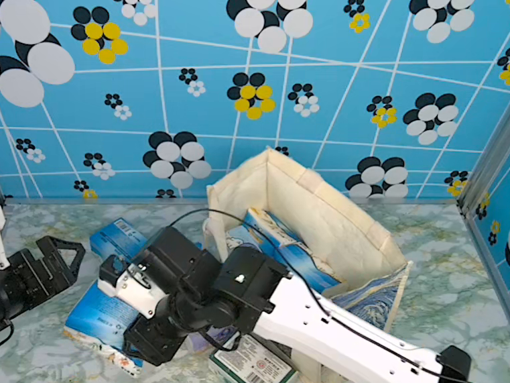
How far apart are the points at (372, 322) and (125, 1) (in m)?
0.73
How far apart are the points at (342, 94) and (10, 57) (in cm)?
68.5
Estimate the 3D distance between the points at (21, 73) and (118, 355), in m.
0.63
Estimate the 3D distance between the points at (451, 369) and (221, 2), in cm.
73.7
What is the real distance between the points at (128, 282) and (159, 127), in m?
0.56
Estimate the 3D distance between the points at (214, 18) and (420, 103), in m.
0.48
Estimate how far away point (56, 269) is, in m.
0.58
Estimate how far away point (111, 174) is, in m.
1.21
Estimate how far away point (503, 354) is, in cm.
96.6
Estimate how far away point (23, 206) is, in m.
1.23
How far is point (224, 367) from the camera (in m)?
0.89
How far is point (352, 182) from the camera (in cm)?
123.1
